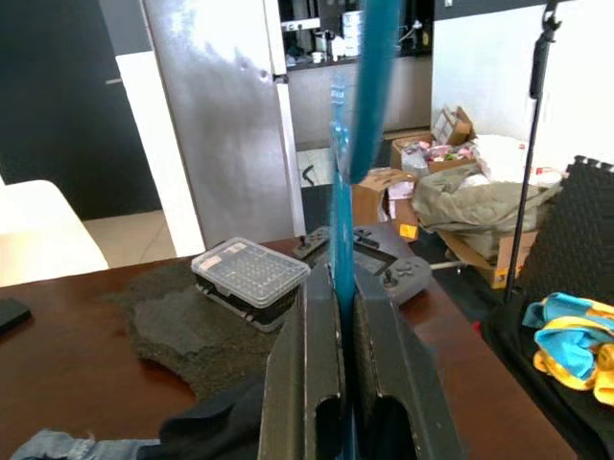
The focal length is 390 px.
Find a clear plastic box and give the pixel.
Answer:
(247, 270)

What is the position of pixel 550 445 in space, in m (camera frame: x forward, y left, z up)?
(0.311, -0.197, -0.176)

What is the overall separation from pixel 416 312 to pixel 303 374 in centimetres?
43.0

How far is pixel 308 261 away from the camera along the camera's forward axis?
21.76 inches

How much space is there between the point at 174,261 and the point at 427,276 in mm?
411

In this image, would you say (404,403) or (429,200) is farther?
(429,200)

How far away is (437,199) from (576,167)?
1.559ft

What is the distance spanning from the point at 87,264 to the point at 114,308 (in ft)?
2.17

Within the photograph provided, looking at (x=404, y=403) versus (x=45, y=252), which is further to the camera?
(x=45, y=252)

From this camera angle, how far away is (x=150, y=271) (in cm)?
59.7

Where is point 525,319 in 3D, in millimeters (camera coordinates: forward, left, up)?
(576, -327, -138)

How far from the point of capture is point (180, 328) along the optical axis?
469 mm

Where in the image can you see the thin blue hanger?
[339,231]

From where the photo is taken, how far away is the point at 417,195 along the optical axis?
171.2 cm

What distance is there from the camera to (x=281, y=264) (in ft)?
1.59

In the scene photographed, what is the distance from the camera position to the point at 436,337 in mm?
431

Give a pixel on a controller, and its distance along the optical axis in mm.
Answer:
[389,272], 475 mm

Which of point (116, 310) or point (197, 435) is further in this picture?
point (116, 310)

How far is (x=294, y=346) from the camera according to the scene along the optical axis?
0.247 feet

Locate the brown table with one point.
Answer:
[77,382]

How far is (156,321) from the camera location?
481mm
